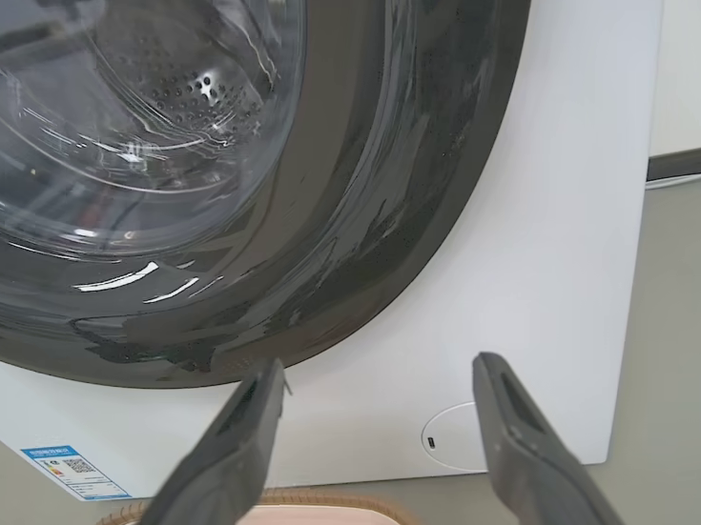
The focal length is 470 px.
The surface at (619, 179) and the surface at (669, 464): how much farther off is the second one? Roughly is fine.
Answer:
5 inches
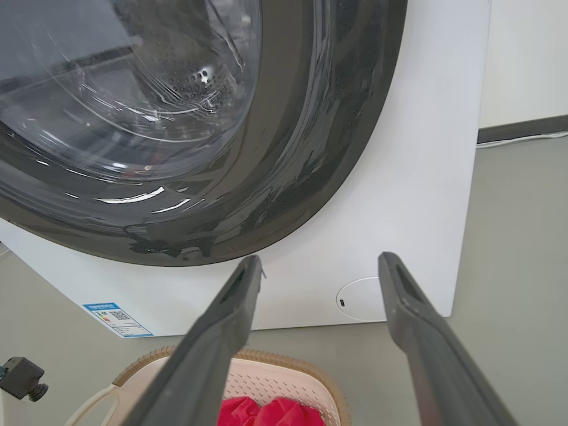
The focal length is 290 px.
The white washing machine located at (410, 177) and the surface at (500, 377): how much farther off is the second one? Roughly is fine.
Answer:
2 inches
